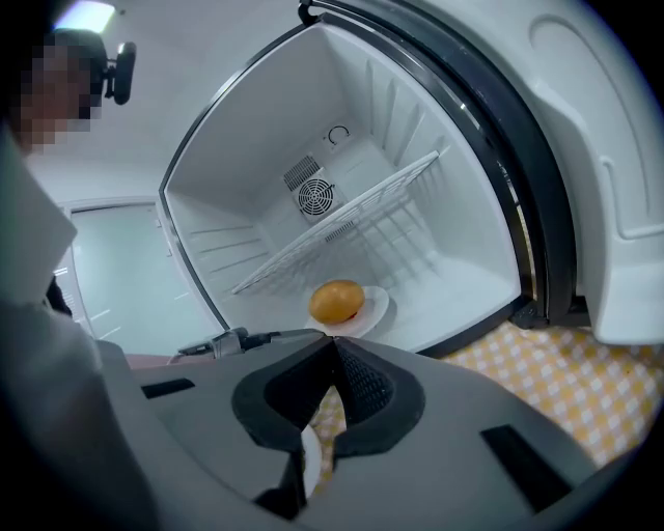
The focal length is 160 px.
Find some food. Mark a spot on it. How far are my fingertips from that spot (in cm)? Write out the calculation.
Where the fingertips would meet: at (324, 335), depth ≈ 10.7 cm
Food: at (335, 301), depth ≈ 22.4 cm
Forward = object depth - fingertip depth = 22.4 - 10.7 = 11.7 cm
Right of the fingertips ≈ 1.0 cm
Down from the fingertips ≈ 0.4 cm
Straight-line distance = sqrt(forward^2 + right^2 + down^2) = sqrt(11.7^2 + 1.0^2 + 0.4^2) = 11.7 cm
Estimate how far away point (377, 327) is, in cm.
23.5
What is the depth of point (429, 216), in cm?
27.1
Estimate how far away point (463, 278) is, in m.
0.197
